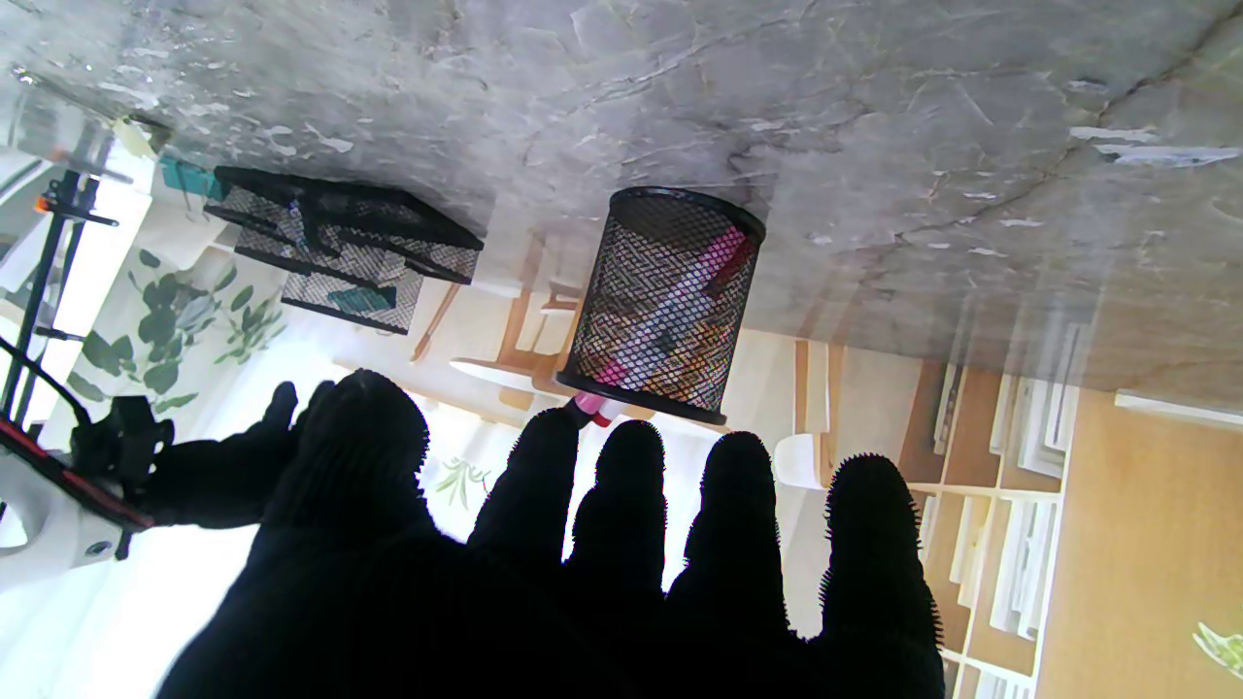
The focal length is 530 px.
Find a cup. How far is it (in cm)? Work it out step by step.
Location: (664, 302)
Edges: (590, 280), (741, 318)
Span in pixels = √((741 - 590)² + (318 - 280)²) = 156 px
Actual span ≈ 7.8 cm
Distance from the camera = focal length × actual span / span in pixels = 530 × 7.8 / 156 = 26.5 cm
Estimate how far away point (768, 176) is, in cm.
20.4
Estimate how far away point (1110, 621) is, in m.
0.357
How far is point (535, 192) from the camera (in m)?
0.297
